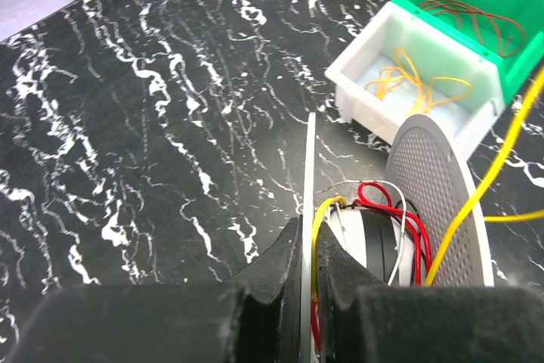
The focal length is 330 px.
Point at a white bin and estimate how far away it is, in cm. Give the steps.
Position in the image: (394, 30)
Endpoints: (384, 140), (447, 36)
Size in the image = √((447 - 384)² + (140 - 36)²) = 122 px
True size ≈ 13.1 cm
Distance from the camera = focal length × true size / size in the image = 330 × 13.1 / 122 = 35.4 cm
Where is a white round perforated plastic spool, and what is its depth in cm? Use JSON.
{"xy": [428, 170], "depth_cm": 16.3}
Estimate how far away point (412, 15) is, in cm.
36.5
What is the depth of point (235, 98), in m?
0.43
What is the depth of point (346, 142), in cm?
41.3
